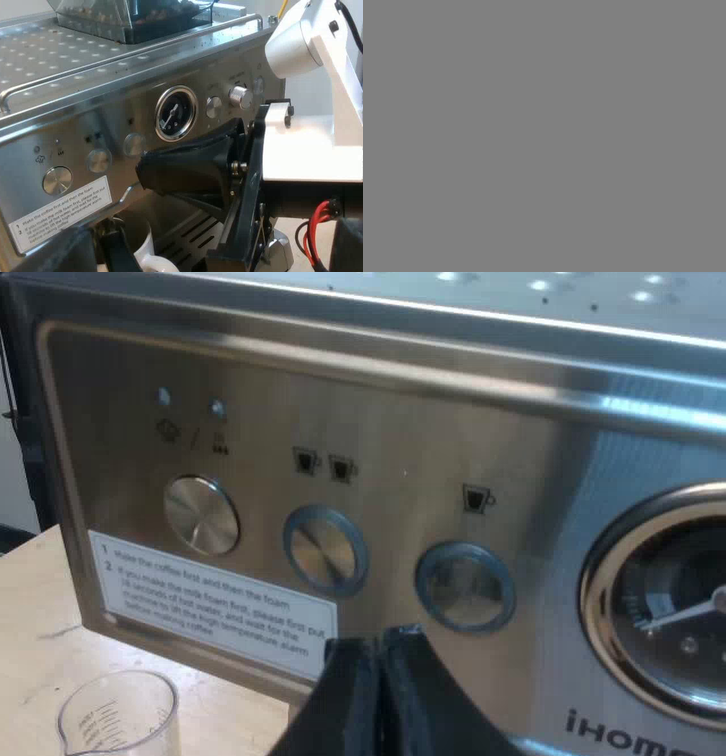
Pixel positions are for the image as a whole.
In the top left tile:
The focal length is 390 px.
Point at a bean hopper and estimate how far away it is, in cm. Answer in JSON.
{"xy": [130, 17], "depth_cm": 31.8}
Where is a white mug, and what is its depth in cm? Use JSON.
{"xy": [161, 271], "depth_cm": 36.2}
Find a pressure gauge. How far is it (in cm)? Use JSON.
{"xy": [176, 114], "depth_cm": 30.7}
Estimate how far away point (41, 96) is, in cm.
23.5
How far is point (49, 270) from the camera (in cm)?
8.9
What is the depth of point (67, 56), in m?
0.306
